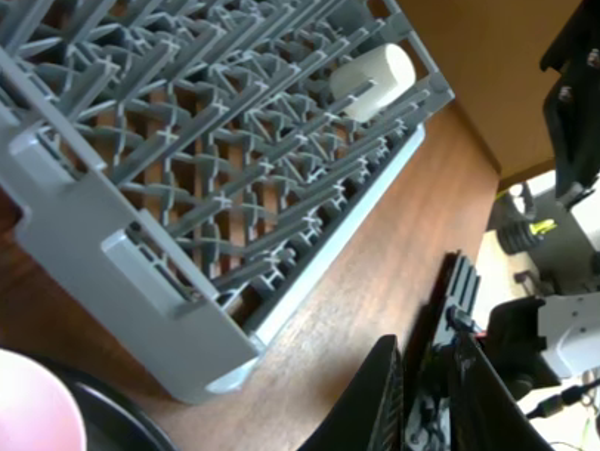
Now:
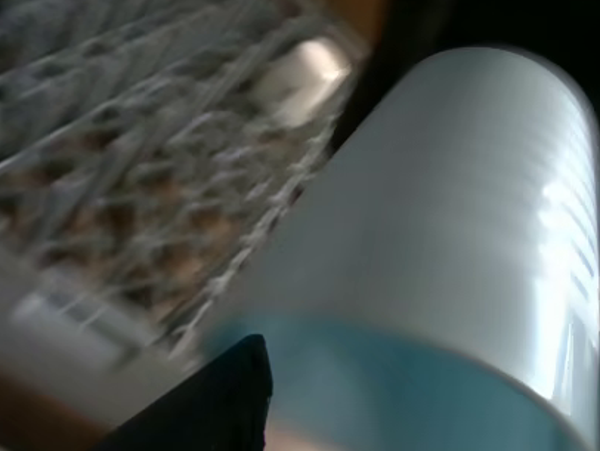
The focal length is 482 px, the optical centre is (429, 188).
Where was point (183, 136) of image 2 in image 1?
[261, 109]
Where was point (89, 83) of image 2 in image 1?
[189, 42]
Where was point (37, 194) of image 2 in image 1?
[128, 136]
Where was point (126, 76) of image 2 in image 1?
[222, 42]
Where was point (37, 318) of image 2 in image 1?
[117, 252]
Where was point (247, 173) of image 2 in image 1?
[310, 156]
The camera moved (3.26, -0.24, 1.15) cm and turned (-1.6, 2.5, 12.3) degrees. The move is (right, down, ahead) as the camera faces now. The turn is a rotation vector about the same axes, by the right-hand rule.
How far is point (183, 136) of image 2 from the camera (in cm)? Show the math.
In image 1: (261, 109)
Lens distortion: small
Without the rotation = (261, 109) rotated by (1.6, -2.5, -12.3) degrees = (222, 135)
Parallax in x = 222 - 183 = 39 px
Pixels from centre = 222 - 429 = -207 px
Depth = (focal length * move right - pixels from centre * move ahead) / parallax = (482 * 3.26 - (-207) * 1.15) / 39 = (1571.32 - (-238.05)) / 39 = 1809.37 / 39 = 46.4 cm
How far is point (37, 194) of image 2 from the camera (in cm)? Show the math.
In image 1: (128, 136)
Lens distortion: small
Without the rotation = (128, 136) rotated by (1.6, -2.5, -12.3) degrees = (92, 190)
Parallax in x = 92 - 37 = 55 px
Pixels from centre = 92 - 429 = -337 px
Depth = (focal length * move right - pixels from centre * move ahead) / parallax = (482 * 3.26 - (-337) * 1.15) / 55 = (1571.32 - (-387.55)) / 55 = 1958.87 / 55 = 35.6 cm
